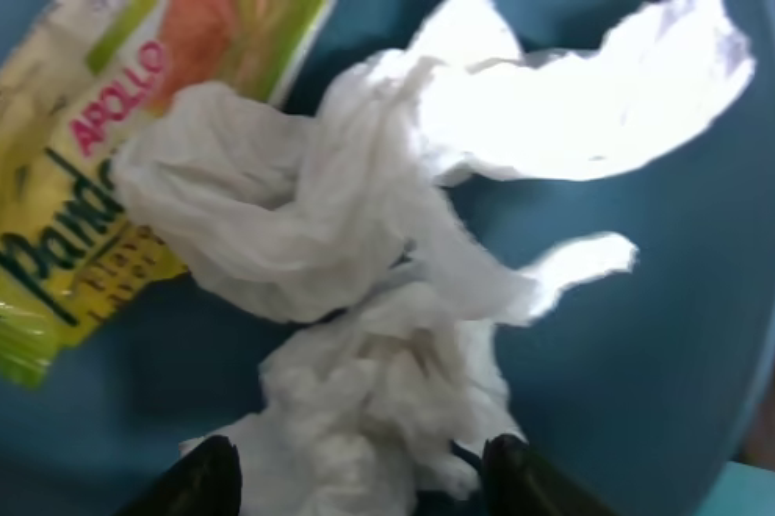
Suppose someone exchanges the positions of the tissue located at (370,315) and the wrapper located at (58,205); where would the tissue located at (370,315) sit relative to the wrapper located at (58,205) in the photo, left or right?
left
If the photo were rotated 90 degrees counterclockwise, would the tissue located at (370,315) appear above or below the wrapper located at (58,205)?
above
